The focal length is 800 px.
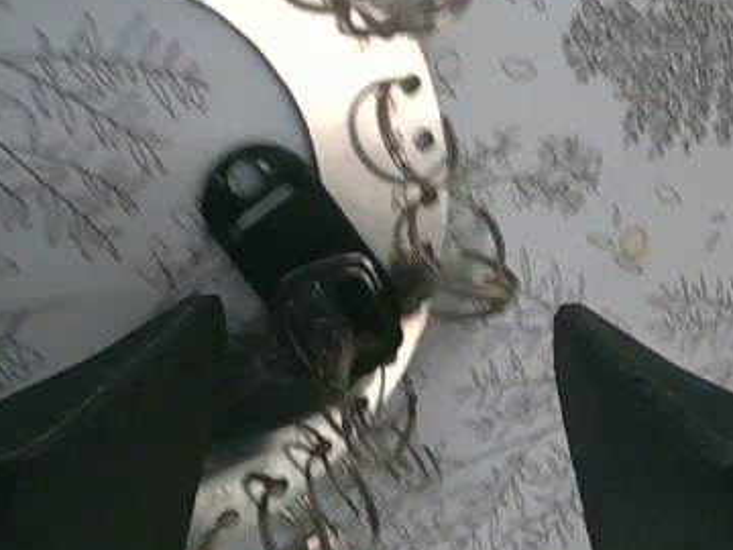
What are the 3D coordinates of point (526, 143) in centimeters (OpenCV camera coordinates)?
(3.4, -2.8, 16.9)

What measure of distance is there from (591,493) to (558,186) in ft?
0.242

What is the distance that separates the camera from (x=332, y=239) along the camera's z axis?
152 millimetres

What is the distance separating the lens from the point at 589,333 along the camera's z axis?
125 mm

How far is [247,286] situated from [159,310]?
0.017m

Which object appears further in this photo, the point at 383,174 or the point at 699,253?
the point at 699,253

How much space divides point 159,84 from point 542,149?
8.1 cm

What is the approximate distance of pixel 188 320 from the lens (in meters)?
0.133

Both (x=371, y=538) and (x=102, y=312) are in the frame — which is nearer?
(x=102, y=312)

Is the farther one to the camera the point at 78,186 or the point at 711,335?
the point at 711,335

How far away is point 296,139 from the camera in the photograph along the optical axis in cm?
15.1

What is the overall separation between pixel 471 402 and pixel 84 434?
10.7 cm

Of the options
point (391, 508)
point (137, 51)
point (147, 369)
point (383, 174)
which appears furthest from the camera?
point (391, 508)

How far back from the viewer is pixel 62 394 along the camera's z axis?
0.324 feet

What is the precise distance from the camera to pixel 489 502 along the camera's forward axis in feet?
0.622

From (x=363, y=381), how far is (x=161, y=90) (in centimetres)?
7.0

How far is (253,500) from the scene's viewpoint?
167 millimetres

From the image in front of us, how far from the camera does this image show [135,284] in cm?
14.7

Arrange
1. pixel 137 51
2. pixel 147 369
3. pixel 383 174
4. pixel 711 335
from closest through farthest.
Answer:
pixel 147 369
pixel 137 51
pixel 383 174
pixel 711 335

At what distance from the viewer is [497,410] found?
18.4cm

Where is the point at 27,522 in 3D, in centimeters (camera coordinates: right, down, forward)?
(-3.1, 2.3, 7.5)

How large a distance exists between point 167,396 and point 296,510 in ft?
0.204

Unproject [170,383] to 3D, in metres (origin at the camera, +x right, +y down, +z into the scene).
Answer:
(-0.029, 0.016, 0.121)
